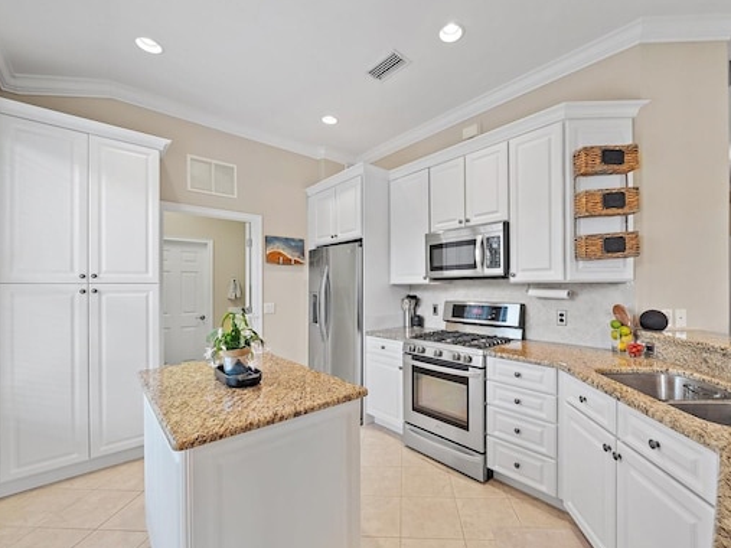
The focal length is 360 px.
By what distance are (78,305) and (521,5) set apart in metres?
3.42

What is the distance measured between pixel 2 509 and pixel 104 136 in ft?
8.04

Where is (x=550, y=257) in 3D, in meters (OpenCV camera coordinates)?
(1.26, -0.11, 2.33)

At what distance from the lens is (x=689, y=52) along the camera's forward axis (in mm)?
2164

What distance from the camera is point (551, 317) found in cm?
261

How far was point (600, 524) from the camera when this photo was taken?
152 cm

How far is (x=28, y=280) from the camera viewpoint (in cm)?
252

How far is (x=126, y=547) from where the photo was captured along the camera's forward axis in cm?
192

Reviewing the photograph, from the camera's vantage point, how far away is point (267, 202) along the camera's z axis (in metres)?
3.97

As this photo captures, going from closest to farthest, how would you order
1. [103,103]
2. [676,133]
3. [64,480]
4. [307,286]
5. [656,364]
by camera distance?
[656,364], [676,133], [64,480], [103,103], [307,286]

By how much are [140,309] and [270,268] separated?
130 cm

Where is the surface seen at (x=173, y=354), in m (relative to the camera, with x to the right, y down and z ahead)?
(-2.55, 1.09, 5.07)

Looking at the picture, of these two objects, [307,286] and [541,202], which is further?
[307,286]

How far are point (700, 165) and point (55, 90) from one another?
4.60 m

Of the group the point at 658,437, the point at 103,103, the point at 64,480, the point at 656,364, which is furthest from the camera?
the point at 103,103

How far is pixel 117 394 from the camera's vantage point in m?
2.76

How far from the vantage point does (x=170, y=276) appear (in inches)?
200

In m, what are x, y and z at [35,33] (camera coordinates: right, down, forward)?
(-2.06, -1.50, 2.53)

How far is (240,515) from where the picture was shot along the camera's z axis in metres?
1.22

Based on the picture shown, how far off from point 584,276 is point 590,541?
1457mm

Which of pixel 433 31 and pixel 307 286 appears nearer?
pixel 433 31

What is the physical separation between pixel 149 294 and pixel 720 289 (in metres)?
3.97

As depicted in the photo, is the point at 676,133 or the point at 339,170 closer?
the point at 676,133
